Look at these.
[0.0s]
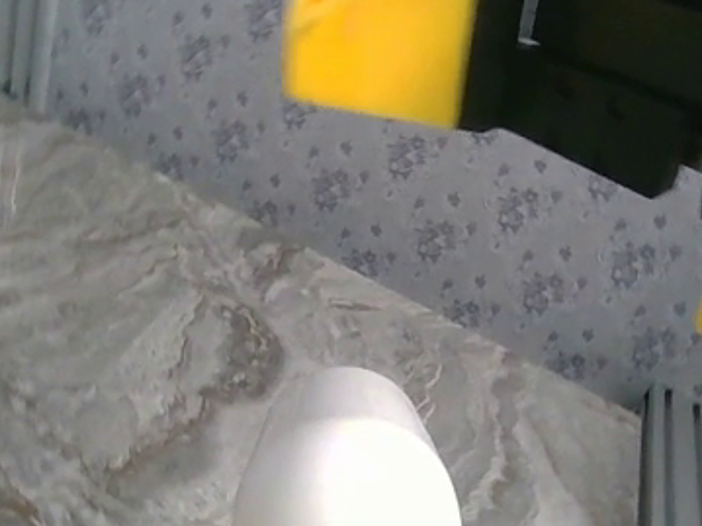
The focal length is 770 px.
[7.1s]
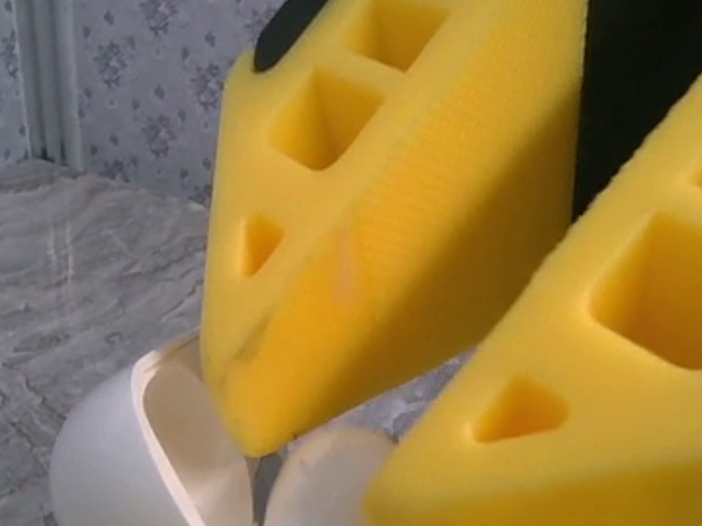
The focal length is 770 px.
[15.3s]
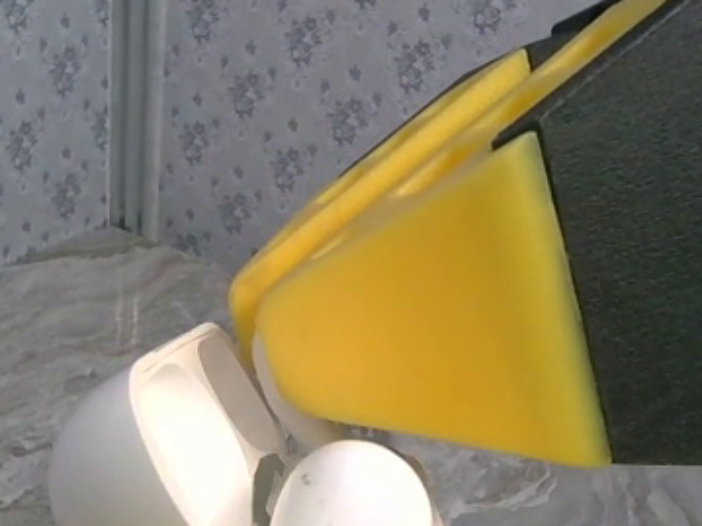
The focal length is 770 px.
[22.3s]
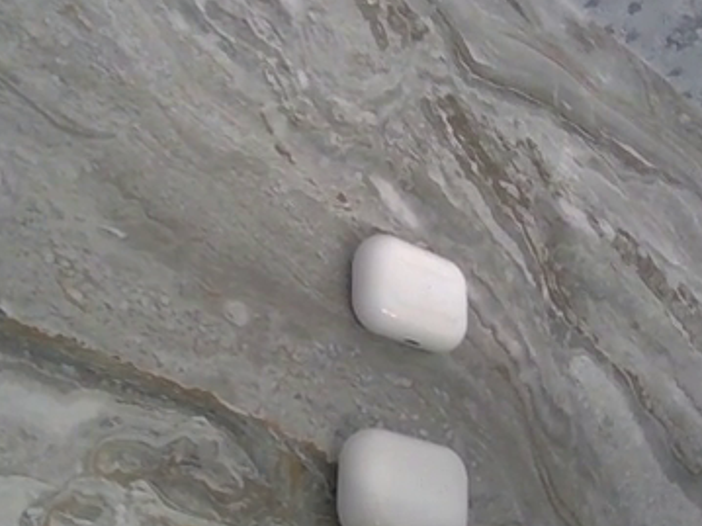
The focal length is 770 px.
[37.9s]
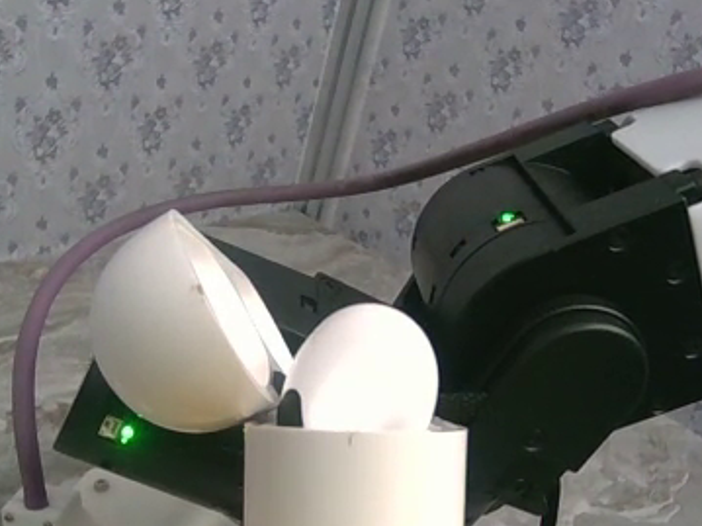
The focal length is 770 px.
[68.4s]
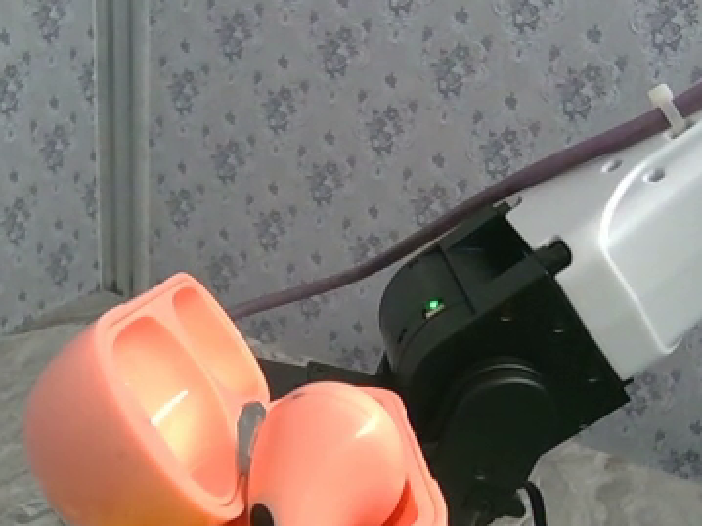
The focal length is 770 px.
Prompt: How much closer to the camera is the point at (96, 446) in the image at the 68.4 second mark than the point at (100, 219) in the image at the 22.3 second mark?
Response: 0.198 m

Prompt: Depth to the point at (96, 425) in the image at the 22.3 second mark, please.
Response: 0.235 m

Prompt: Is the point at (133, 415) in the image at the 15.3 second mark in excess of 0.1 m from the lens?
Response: nope

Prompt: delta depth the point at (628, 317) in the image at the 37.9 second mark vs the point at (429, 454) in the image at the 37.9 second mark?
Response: 0.112 m

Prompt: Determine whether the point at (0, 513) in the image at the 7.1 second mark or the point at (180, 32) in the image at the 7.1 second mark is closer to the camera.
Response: the point at (0, 513) in the image at the 7.1 second mark

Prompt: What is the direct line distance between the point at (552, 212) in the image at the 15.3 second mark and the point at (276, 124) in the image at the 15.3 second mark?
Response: 0.679 m

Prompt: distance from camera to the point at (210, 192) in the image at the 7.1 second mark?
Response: 0.773 m

